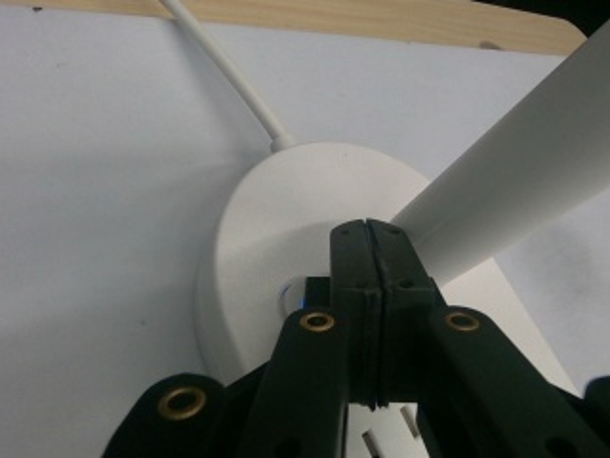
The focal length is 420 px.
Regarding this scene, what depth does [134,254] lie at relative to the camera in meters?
0.129

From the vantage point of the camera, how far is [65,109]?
144 millimetres

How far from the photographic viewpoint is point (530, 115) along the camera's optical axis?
0.069 metres

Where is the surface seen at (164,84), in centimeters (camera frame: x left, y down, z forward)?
(5.5, -5.7, 16.5)

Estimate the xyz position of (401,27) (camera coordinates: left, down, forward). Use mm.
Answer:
(-73, -153, 311)

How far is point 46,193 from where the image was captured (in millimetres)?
128

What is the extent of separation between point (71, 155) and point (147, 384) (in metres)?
0.077

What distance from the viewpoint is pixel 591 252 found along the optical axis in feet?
0.754

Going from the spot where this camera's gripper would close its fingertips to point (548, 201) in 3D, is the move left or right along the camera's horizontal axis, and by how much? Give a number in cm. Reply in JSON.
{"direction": "right", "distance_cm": 2.9}

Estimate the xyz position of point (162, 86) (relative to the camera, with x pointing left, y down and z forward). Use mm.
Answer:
(55, -56, 164)

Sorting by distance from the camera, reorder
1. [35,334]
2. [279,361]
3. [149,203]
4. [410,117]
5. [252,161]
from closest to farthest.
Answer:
[279,361], [35,334], [149,203], [252,161], [410,117]

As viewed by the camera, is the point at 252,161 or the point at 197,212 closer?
the point at 197,212

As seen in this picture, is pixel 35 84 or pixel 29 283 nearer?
pixel 29 283

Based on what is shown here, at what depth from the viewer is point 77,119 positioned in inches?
5.66

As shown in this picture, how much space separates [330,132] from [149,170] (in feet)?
0.274

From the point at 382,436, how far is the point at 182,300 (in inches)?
2.72

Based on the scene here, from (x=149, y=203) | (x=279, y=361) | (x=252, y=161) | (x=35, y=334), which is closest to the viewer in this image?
(x=279, y=361)

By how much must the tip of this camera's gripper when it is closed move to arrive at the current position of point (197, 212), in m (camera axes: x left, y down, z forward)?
(0.052, -0.013, 0.031)

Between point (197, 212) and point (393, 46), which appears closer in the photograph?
point (197, 212)

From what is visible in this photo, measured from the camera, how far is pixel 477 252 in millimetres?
80

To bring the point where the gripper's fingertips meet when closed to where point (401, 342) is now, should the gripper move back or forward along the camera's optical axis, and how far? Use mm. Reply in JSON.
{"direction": "back", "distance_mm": 39}

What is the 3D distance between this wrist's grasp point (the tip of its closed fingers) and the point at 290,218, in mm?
23

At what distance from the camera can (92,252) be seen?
0.408ft

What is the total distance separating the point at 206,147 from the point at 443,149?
0.417ft

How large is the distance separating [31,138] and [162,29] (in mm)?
77

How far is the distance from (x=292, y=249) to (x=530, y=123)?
0.217 ft

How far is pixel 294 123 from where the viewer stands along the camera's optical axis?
184 mm
